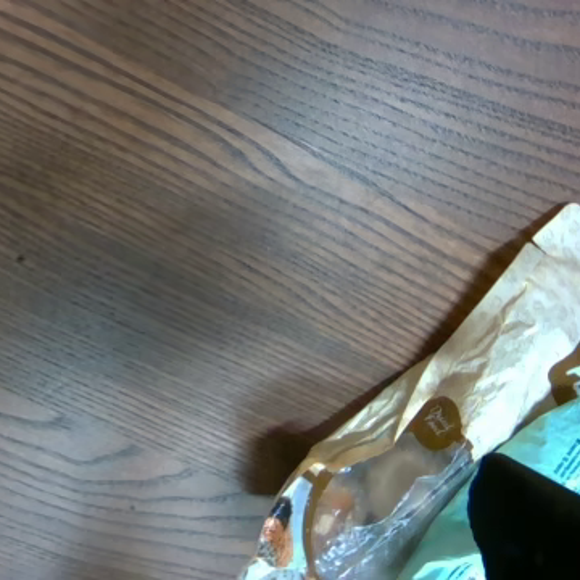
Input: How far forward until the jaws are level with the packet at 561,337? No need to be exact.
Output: About 12cm.
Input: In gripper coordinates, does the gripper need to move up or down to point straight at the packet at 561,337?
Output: Down.
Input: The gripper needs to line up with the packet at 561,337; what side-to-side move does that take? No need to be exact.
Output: Right 15cm.
